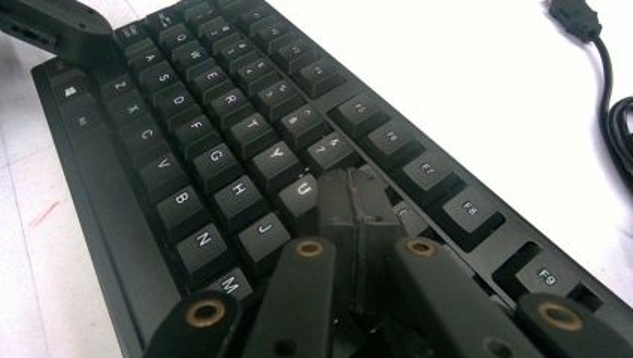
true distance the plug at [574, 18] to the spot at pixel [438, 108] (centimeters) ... 10.5
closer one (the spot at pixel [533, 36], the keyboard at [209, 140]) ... keyboard at [209, 140]
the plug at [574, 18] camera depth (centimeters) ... 18.3
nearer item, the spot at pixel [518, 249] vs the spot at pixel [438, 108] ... spot at pixel [518, 249]
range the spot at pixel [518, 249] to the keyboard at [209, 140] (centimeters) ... 11.7
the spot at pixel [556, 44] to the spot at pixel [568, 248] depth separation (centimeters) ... 6.0
